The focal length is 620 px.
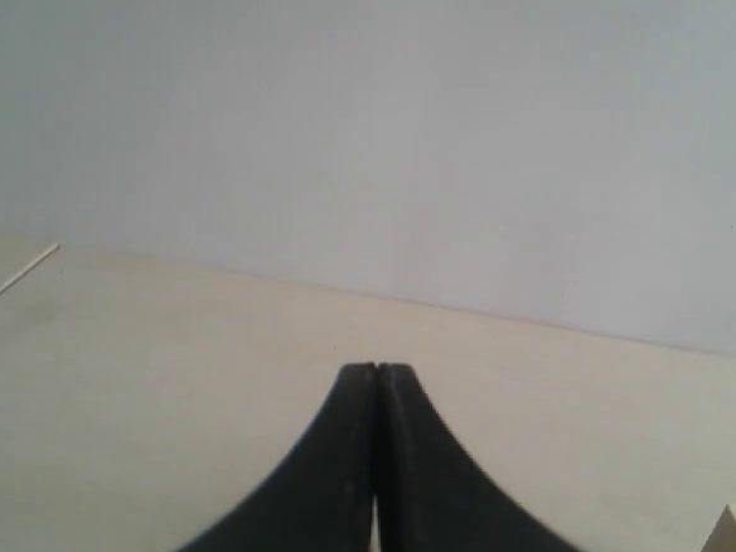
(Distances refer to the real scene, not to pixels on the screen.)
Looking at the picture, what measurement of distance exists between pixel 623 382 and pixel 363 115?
0.395m

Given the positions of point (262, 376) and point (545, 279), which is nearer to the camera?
point (262, 376)

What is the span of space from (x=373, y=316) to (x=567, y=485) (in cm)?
27.6

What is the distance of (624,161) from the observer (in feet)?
2.117

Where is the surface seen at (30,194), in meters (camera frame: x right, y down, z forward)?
(-0.384, -0.093, 0.715)

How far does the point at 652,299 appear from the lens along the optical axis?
72.5 cm

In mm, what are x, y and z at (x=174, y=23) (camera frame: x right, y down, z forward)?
(-190, -248, 604)

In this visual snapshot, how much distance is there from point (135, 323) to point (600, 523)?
1.506ft

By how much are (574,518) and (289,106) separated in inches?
18.13

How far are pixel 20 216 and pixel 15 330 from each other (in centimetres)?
19.8

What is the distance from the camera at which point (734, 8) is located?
0.562m

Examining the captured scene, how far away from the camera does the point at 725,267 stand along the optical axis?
698 millimetres

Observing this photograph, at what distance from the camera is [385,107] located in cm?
63.2

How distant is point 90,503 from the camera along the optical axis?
1.445 ft

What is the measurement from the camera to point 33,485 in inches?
17.54

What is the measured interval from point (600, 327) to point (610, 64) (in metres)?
0.310

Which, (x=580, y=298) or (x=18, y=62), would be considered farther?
(x=580, y=298)

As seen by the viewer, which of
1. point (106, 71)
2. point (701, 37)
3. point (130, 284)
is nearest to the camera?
point (701, 37)

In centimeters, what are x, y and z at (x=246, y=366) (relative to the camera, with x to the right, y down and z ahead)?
(-11.6, 8.5, 59.8)

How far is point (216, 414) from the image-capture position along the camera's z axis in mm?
535

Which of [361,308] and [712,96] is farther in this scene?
[361,308]

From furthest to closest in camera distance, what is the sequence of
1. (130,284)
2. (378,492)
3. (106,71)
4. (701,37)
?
1. (130,284)
2. (106,71)
3. (701,37)
4. (378,492)

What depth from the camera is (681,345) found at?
750 millimetres
